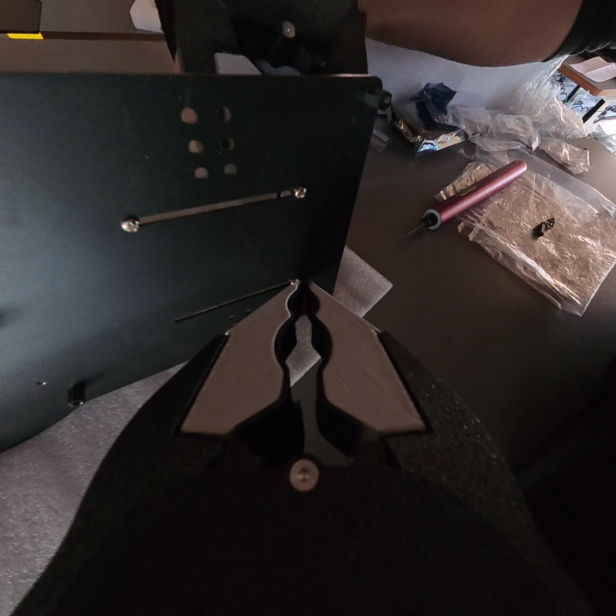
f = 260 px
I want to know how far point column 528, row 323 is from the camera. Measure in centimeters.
21.6
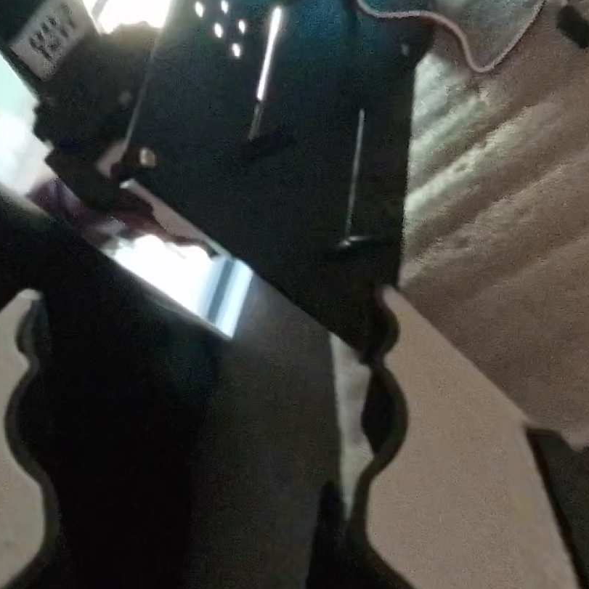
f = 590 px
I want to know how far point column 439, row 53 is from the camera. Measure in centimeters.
30.5
